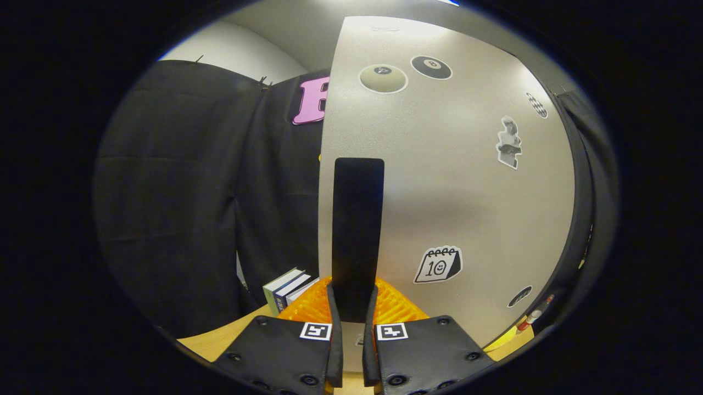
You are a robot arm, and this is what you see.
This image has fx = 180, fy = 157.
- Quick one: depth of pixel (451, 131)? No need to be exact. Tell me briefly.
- The range from the camera to pixel (451, 131) is 13 centimetres.
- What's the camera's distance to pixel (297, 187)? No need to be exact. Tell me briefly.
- Looking through the camera, pixel (297, 187) is about 74 centimetres away.
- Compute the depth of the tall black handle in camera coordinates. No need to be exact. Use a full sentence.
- In this image, the depth of the tall black handle is roughly 12 centimetres.
